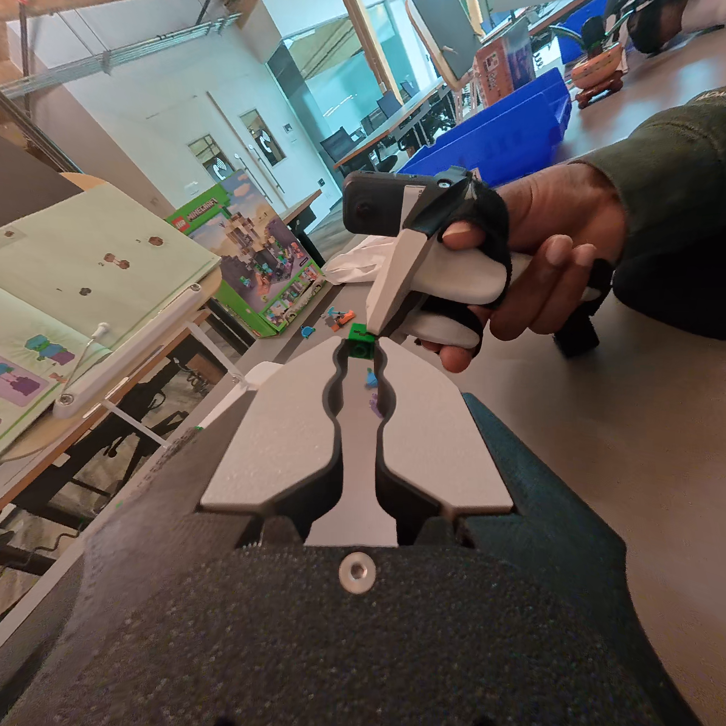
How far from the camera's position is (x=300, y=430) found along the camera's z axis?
80 mm

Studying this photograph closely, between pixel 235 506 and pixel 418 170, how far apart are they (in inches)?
26.76

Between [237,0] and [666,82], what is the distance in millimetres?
6444

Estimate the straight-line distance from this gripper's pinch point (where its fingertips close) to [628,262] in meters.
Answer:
0.242

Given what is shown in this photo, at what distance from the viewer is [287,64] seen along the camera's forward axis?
4.988 m

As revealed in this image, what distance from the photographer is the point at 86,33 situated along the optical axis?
130.21 inches

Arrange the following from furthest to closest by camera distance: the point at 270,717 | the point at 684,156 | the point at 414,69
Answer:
1. the point at 414,69
2. the point at 684,156
3. the point at 270,717

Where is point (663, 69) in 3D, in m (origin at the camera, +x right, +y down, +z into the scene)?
(0.535, -0.522, 0.542)

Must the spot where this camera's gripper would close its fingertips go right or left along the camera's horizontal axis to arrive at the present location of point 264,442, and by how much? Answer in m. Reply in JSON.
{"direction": "left", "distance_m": 0.024}

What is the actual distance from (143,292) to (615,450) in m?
0.492

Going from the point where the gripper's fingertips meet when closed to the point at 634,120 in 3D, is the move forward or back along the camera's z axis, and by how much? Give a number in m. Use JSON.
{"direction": "forward", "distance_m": 0.321}

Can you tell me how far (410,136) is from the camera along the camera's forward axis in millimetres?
3636

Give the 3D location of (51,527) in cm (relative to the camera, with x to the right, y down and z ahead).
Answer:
(-247.7, 131.0, 242.3)

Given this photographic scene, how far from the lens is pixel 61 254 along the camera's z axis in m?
0.357

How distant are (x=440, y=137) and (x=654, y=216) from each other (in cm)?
69.2

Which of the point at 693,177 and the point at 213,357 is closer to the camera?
the point at 693,177

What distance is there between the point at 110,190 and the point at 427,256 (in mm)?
502

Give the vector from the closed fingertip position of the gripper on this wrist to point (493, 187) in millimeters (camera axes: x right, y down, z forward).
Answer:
(244, -318, 424)

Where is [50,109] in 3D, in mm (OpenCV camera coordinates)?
(-3589, -2913, 3494)

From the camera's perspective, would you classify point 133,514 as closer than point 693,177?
Yes

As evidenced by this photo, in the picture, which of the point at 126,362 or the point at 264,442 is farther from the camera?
the point at 126,362

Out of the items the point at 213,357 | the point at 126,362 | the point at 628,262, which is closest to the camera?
the point at 628,262

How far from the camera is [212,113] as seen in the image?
14.670ft

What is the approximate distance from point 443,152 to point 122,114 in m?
5.140

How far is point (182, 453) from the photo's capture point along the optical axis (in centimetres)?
7.3

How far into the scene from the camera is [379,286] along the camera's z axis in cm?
14.3

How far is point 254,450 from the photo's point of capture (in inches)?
2.92
